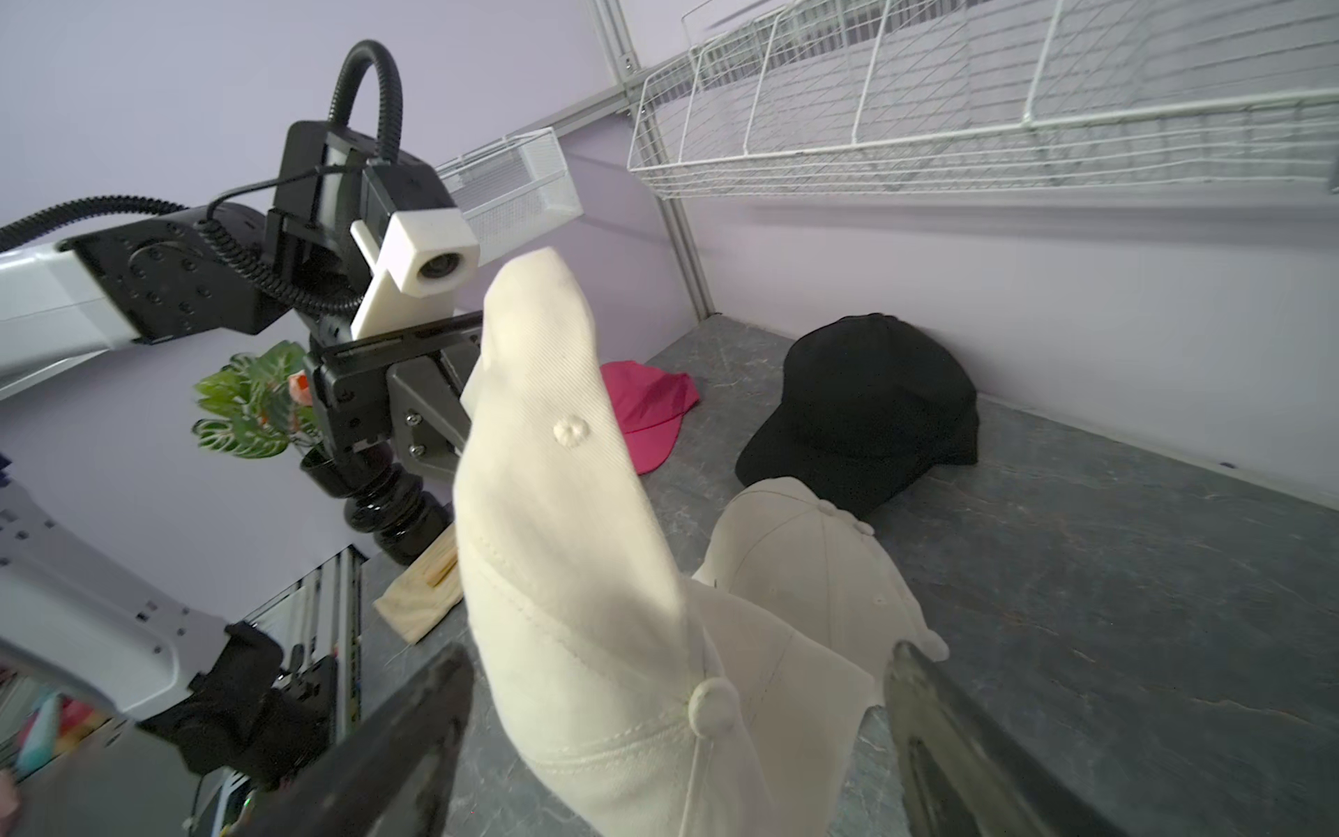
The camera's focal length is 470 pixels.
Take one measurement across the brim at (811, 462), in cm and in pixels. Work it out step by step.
Real size ≈ 17.3 cm
Edges: (748, 444), (901, 489)
Size in pixels = √((901 - 748)² + (489 - 444)²) = 159 px
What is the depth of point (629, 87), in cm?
72.8
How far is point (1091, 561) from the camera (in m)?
0.359
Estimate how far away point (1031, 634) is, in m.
0.338
